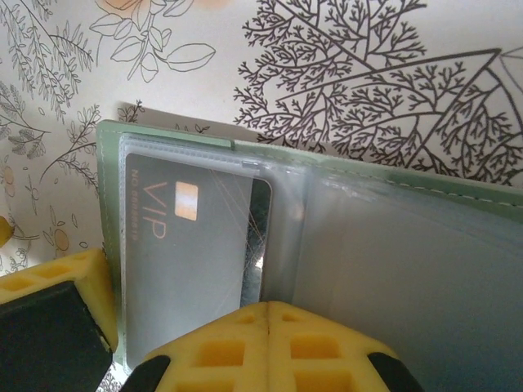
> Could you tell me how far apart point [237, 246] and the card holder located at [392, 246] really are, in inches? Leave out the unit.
1.8
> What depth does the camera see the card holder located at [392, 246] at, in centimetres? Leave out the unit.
7.7
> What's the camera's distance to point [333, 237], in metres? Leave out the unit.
0.084
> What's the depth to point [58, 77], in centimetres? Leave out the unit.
14.1
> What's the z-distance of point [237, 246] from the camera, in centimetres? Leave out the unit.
9.8
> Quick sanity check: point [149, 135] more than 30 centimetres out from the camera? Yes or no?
No.
